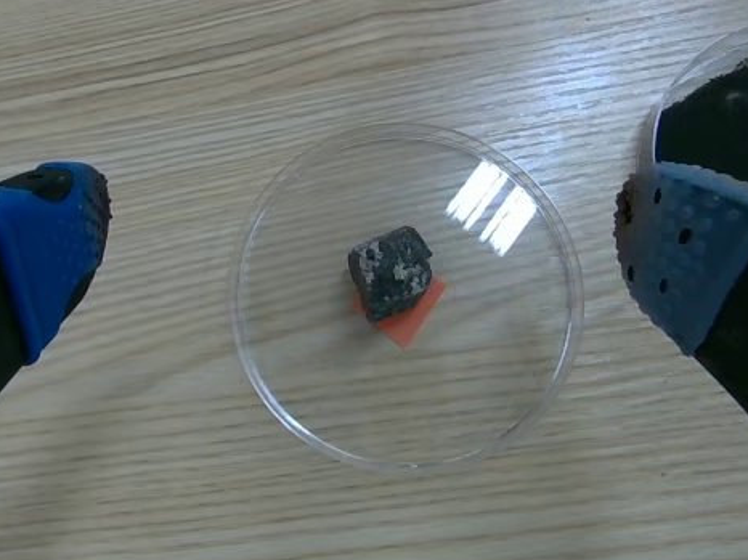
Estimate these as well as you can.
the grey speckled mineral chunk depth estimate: 16 cm.
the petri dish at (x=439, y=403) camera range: 17 cm.
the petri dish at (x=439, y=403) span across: 10 cm.
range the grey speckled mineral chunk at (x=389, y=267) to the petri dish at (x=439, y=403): 4 cm.
